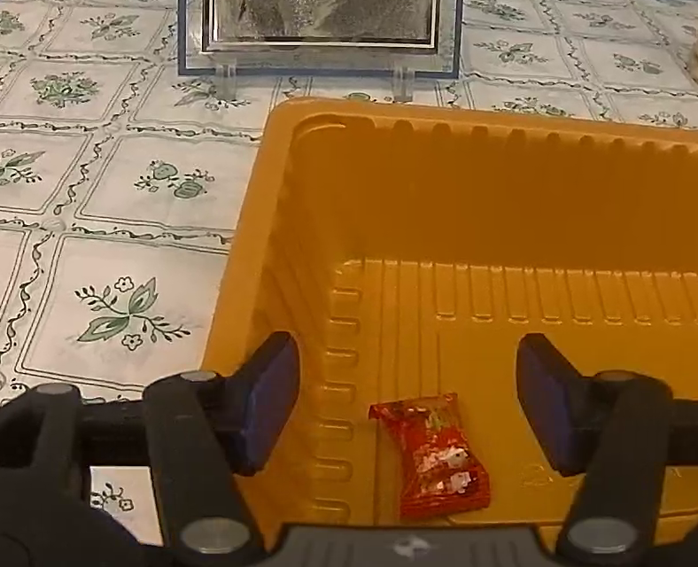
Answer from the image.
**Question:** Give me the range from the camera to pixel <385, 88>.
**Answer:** Maybe 39.8 cm.

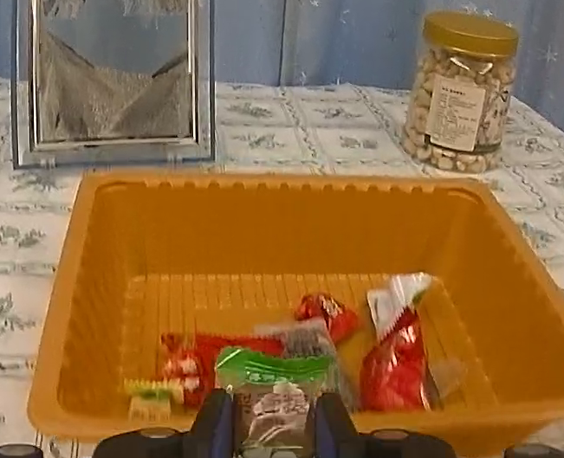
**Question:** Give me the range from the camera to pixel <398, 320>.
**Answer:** Maybe 32.7 cm.

